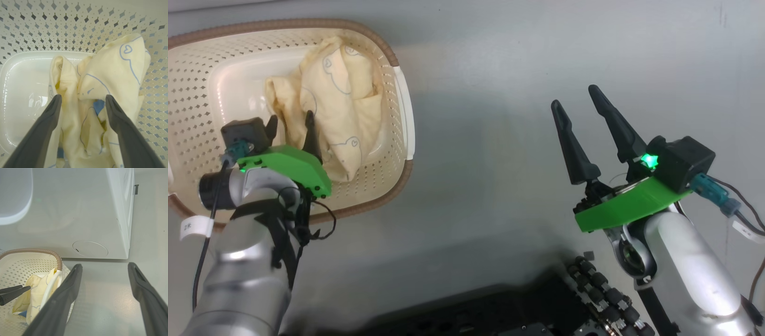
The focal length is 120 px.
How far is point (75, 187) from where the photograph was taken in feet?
0.56

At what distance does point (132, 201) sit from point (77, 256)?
288 millimetres

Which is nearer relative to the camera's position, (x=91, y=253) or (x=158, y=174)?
(x=91, y=253)

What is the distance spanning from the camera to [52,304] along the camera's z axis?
0.07 m

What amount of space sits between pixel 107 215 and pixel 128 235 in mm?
124

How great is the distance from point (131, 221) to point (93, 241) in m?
0.18

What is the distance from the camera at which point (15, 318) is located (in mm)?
369

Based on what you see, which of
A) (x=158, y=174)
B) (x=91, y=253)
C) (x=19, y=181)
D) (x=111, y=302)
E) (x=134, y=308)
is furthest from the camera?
(x=158, y=174)

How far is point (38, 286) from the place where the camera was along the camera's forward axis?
356 millimetres

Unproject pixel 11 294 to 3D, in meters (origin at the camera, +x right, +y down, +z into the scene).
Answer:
(-0.177, 0.106, 0.314)

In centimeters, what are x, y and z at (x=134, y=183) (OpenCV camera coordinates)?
(22.1, -30.7, 47.1)

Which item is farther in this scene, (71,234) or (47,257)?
(47,257)

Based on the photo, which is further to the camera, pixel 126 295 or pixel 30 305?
pixel 30 305

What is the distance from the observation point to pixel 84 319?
332mm

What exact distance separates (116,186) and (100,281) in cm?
27.2

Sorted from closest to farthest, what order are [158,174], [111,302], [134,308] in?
[134,308], [111,302], [158,174]

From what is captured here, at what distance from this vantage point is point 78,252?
0.37 metres

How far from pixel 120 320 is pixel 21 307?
30.0 cm

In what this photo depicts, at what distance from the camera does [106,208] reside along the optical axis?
0.19 m

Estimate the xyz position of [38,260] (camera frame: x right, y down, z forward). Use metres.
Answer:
(-0.144, 0.027, 0.395)

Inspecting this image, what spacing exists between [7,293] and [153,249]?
416 mm

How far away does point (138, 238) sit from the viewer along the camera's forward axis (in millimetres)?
379

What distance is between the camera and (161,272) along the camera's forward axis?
0.29 metres
